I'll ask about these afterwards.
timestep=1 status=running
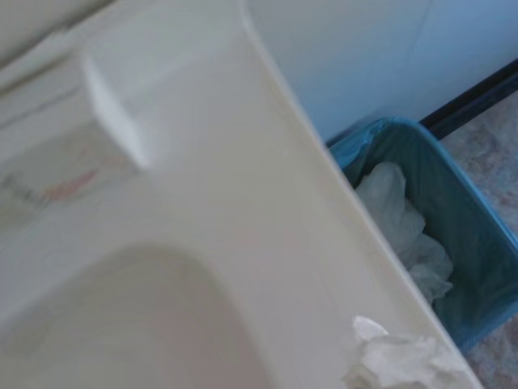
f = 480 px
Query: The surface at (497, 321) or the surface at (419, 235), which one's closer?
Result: the surface at (497, 321)
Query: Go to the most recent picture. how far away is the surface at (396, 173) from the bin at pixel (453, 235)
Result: about 14.3 centimetres
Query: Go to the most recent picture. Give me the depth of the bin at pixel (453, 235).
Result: about 84.5 centimetres
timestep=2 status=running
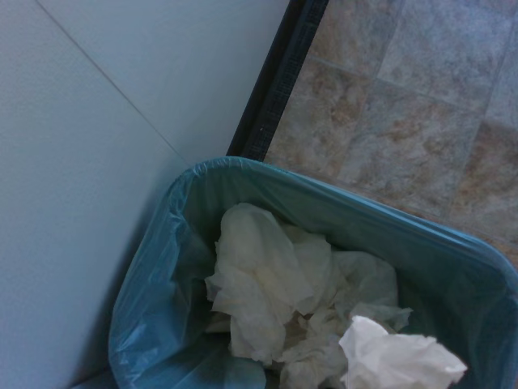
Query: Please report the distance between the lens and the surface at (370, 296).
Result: about 60.8 centimetres
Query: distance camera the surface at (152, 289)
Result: about 43.8 centimetres
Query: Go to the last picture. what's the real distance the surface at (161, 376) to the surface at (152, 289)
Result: about 8.9 centimetres
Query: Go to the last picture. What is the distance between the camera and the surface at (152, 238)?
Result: about 42.2 centimetres
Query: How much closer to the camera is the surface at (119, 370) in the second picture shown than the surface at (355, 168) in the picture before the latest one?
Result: 43.5 centimetres
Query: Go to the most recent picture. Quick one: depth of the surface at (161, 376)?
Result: about 46.0 centimetres
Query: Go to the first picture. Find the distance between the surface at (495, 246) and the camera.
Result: about 75.3 centimetres
